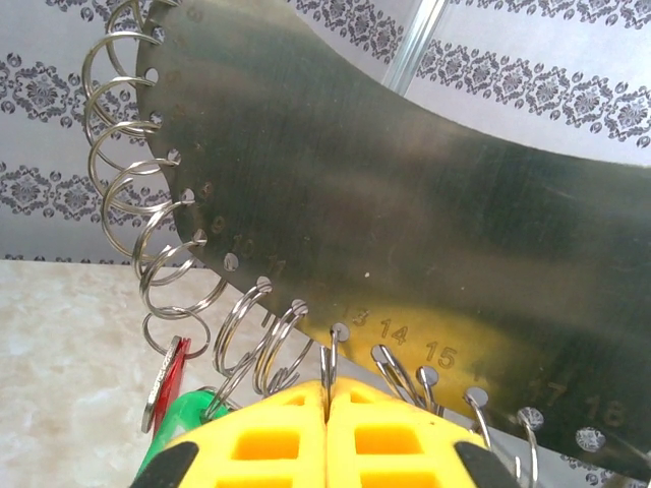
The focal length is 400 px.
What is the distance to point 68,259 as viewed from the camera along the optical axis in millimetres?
607

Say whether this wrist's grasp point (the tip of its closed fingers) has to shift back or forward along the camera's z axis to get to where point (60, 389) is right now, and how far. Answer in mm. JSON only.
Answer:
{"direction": "forward", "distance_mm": 278}

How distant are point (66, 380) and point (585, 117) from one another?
70.3 centimetres

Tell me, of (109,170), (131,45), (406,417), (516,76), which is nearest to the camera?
(406,417)

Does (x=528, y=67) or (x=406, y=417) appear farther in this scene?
(x=528, y=67)

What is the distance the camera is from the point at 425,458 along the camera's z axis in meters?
0.06

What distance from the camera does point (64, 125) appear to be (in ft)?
1.70

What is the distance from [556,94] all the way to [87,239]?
0.73 metres

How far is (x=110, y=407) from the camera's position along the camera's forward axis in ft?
1.23

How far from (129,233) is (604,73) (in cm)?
73.2

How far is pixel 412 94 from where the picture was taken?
2.524ft

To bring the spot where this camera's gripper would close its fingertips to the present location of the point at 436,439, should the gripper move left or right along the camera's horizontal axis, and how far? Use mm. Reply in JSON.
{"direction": "right", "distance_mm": 17}

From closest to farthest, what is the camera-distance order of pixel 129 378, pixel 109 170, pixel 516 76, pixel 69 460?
1. pixel 69 460
2. pixel 129 378
3. pixel 109 170
4. pixel 516 76

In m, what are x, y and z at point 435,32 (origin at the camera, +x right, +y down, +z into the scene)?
(0.204, -0.402, 0.737)

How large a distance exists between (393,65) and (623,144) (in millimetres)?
417

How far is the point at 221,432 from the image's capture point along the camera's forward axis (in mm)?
68

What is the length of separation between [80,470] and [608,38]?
2.523ft

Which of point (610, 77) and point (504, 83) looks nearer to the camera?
point (610, 77)

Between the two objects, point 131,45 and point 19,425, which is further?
point 131,45

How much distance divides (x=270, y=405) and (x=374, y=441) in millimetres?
21

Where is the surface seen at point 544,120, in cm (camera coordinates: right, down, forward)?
(32.5, -19.0, 58.8)

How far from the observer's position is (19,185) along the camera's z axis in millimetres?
522

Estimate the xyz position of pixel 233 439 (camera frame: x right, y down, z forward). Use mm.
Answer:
(-16, 33, 68)

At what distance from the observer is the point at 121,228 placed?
630 mm

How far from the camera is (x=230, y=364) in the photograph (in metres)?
0.49

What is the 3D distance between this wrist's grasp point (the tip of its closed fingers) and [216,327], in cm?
48.9

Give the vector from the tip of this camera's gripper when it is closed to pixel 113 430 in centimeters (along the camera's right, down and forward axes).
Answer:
(-19.2, 12.9, 26.3)
